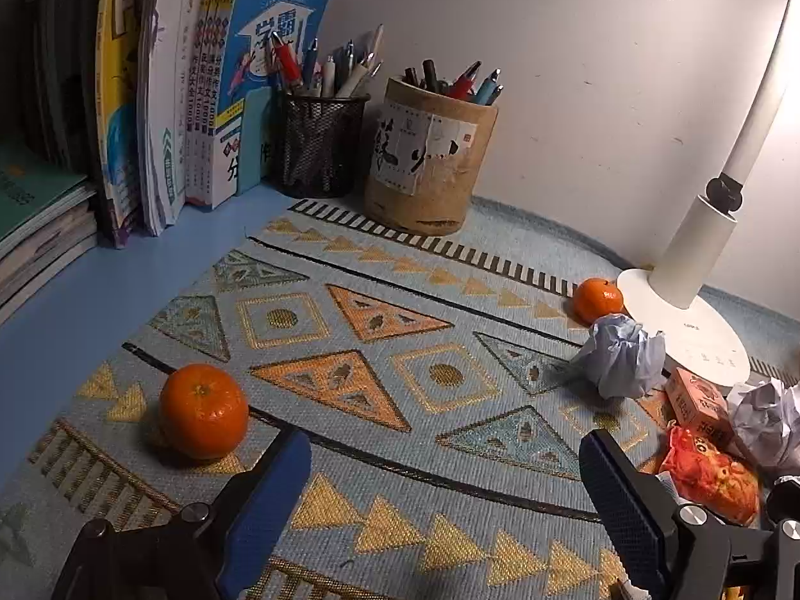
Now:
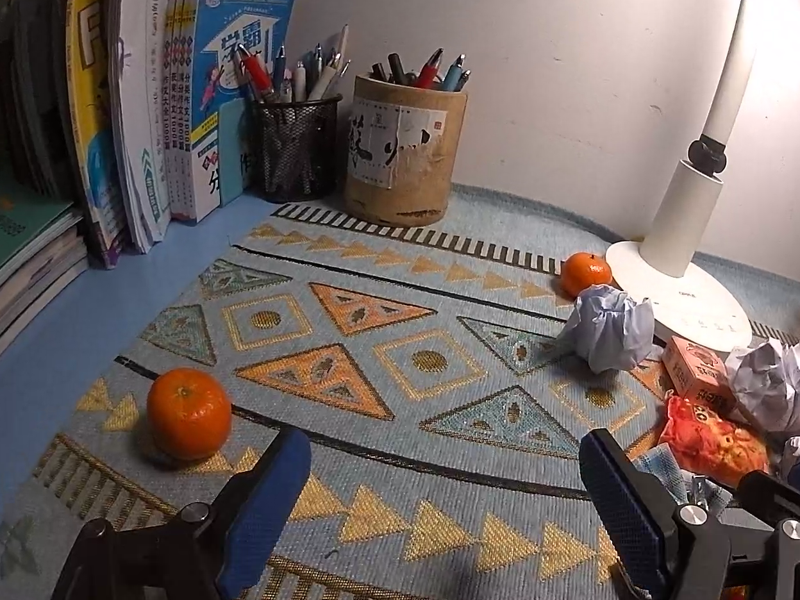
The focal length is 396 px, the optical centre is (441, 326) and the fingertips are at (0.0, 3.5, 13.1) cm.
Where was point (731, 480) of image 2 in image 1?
[725, 510]
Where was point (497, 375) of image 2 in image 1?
[510, 394]
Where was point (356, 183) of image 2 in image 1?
[377, 186]
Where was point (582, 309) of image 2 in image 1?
[598, 337]
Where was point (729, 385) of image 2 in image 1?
[729, 420]
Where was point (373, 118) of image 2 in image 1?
[403, 124]
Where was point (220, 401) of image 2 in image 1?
[238, 401]
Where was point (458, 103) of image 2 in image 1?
[489, 117]
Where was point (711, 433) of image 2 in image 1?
[709, 464]
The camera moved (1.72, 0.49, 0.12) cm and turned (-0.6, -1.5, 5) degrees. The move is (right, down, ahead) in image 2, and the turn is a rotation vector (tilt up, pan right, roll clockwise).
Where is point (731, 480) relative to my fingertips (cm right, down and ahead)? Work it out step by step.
In image 1: (725, 510)
Lens distortion: too large to triangulate
Depth by eye ≈ 16.5 cm
Right of the camera ≈ 16.3 cm
Down from the camera ≈ 8.7 cm
From the fingertips = (right, down, depth) - fingertips = (16.3, 8.7, 16.5) - (0.0, 3.5, 13.1) = (16.3, 5.2, 3.4) cm
Would the fingertips close on that exact spot? no
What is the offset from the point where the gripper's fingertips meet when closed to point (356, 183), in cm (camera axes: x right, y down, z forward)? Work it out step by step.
In image 1: (377, 186)
Lens distortion: too large to triangulate
Depth by eye ≈ 31.7 cm
Right of the camera ≈ -7.3 cm
Down from the camera ≈ -12.2 cm
From the fingertips = (right, down, depth) - fingertips = (-7.3, -12.2, 31.7) - (0.0, 3.5, 13.1) = (-7.3, -15.7, 18.6) cm
Would the fingertips close on that exact spot? no
